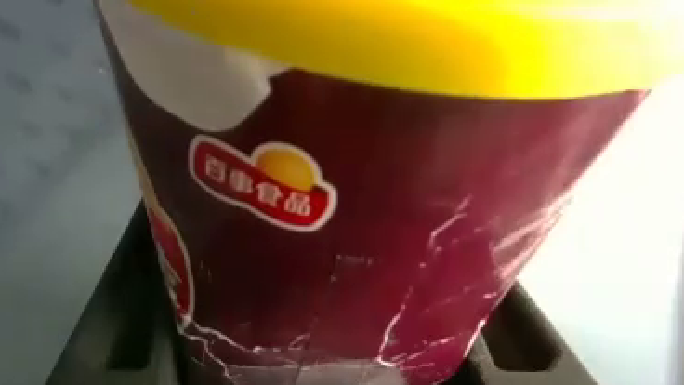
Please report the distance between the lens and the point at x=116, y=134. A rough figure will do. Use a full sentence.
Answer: The depth of the point at x=116, y=134 is 12in.
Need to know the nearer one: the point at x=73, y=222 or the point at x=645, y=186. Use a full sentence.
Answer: Checking the point at x=73, y=222 against the point at x=645, y=186, the one with less depth is the point at x=73, y=222.
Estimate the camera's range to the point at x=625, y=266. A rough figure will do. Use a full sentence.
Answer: Relative to the camera, the point at x=625, y=266 sits at a depth of 12in.
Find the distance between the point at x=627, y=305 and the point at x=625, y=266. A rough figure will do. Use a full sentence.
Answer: The actual distance between the point at x=627, y=305 and the point at x=625, y=266 is close to 1in.
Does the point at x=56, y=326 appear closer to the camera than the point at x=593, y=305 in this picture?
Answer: yes
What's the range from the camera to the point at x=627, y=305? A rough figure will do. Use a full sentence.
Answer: The point at x=627, y=305 appears at a camera distance of 12in.
